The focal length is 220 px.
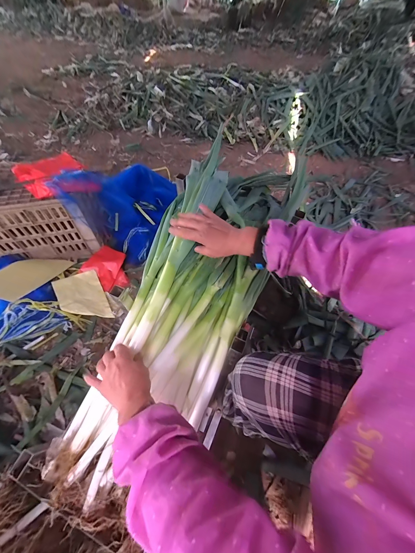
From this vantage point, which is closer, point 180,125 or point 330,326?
point 330,326

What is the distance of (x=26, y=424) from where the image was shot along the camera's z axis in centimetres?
65.0

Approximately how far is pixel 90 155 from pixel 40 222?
1.01 m

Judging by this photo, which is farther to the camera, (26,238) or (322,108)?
(322,108)

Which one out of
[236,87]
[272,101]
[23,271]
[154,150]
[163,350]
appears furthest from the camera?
[236,87]

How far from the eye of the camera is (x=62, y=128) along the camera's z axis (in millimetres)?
1703

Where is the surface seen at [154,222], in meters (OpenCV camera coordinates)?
(-0.246, -0.249, 1.026)

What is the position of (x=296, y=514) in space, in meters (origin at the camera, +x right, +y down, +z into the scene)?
(0.238, 0.638, 0.597)

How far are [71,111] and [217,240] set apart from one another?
2.17 metres

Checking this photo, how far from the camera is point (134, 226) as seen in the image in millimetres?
1001

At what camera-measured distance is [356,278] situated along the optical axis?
328 millimetres

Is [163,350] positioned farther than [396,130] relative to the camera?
No

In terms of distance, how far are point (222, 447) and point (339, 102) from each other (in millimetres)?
2267

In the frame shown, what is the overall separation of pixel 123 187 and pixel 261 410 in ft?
3.27

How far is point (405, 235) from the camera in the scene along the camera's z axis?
0.31 metres

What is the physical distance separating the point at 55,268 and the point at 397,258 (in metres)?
1.08

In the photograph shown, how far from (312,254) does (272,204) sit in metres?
0.29

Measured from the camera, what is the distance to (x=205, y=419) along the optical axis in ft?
2.31

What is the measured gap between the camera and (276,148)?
169.1cm

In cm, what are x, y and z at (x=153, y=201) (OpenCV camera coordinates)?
(-25.8, -35.9, 106.0)

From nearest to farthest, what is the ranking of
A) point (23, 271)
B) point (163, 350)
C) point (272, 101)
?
point (163, 350)
point (23, 271)
point (272, 101)

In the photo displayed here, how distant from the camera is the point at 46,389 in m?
0.72

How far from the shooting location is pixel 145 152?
160.7 centimetres
